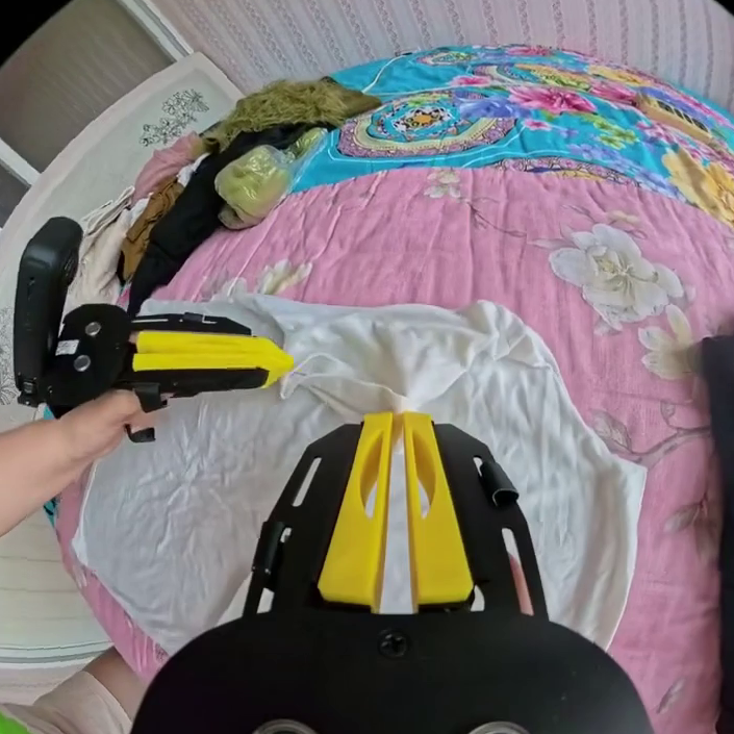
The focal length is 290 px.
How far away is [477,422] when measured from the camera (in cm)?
18.9

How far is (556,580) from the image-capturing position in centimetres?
12.4

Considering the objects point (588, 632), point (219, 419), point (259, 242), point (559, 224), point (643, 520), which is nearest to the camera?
point (588, 632)

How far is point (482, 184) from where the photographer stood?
0.954ft

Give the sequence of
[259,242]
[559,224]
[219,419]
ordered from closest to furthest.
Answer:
[559,224], [219,419], [259,242]

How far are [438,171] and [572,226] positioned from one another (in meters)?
0.18

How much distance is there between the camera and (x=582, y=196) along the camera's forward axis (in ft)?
0.79

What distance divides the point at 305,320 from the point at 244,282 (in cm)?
14.8

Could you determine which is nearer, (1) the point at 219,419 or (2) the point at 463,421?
(2) the point at 463,421

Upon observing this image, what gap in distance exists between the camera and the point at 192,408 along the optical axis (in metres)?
0.30

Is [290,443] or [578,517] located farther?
[290,443]

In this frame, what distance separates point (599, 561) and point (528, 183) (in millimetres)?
373

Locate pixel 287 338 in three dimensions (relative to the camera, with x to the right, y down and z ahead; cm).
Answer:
(-7.3, -2.7, 26.8)

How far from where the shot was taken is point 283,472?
0.24 meters

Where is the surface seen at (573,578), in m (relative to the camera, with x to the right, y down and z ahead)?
(0.130, 0.129, 0.121)

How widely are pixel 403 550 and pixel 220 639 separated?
0.17m

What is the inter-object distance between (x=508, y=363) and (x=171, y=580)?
0.40 m

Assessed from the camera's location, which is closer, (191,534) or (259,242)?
(191,534)

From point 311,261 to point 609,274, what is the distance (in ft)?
0.98

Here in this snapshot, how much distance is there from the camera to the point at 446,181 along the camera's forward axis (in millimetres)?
310

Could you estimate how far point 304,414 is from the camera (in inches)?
9.65

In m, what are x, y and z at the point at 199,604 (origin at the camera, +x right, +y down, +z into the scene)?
(-0.180, 0.228, 0.204)

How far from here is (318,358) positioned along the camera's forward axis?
250 mm
